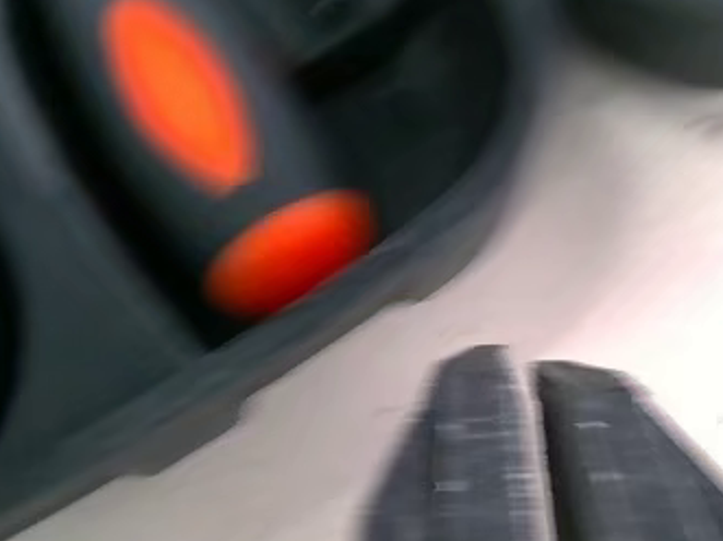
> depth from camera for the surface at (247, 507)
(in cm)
around 12.7cm
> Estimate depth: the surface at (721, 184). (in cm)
around 13.3cm
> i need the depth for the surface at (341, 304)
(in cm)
around 10.4cm
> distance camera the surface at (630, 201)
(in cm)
around 13.5cm
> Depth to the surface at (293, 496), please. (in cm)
around 12.6cm
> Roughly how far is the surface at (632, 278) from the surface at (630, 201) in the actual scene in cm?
around 1.3cm
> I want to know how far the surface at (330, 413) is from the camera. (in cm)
around 13.0cm
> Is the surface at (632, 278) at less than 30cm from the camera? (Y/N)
Y
